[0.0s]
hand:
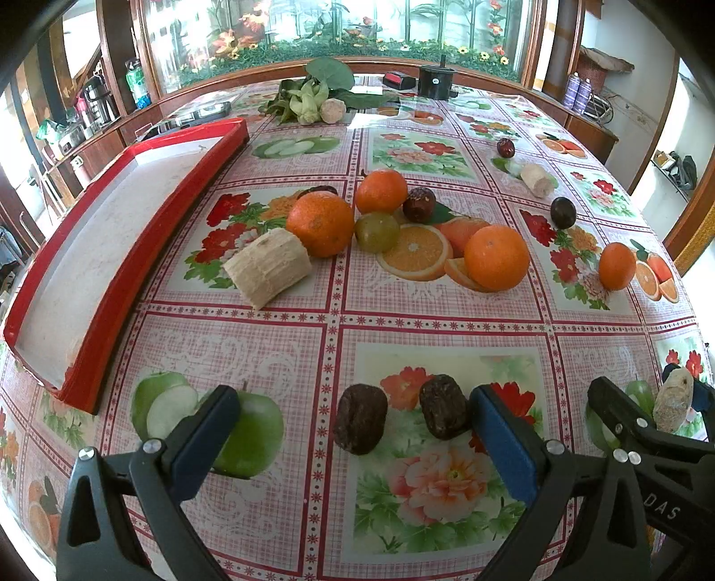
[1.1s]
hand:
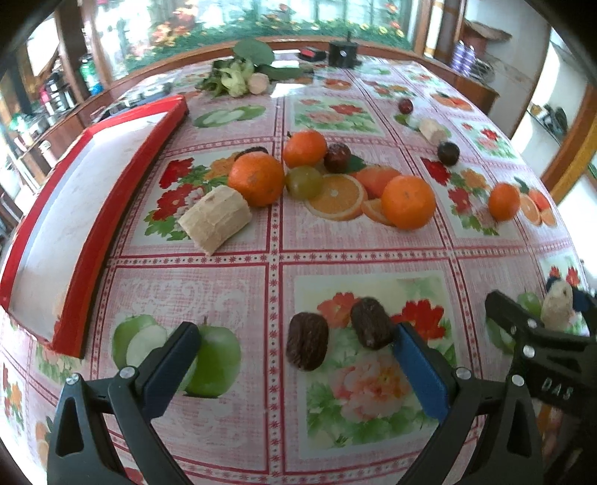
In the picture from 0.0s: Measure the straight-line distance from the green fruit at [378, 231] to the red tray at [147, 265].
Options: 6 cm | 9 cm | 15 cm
15 cm
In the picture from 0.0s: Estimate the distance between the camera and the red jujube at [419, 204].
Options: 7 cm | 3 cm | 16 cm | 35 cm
16 cm
